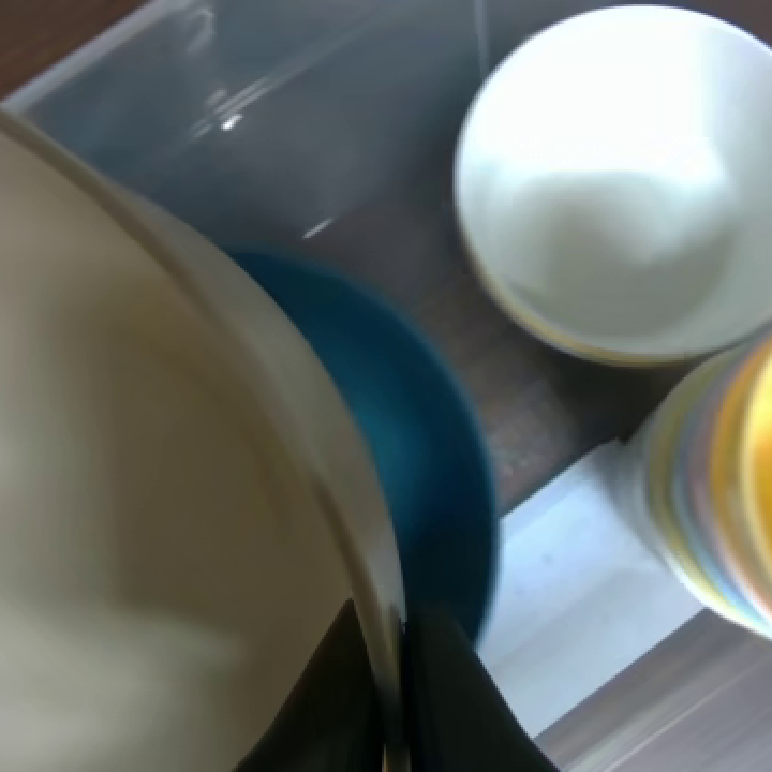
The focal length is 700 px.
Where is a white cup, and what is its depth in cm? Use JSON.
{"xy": [648, 170], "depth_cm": 25.9}
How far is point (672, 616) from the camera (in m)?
0.263
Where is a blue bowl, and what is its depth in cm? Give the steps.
Position in the image: (391, 376)
Edges: (319, 266), (488, 601)
Size in the image = sqrt((488 - 319)^2 + (601 - 266)^2) = 375 px
Real size ≈ 11.2 cm
Depth = focal length * real size / size in the image = 700 * 11.2 / 375 = 20.9 cm
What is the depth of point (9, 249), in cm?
12.2
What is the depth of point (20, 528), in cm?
14.2
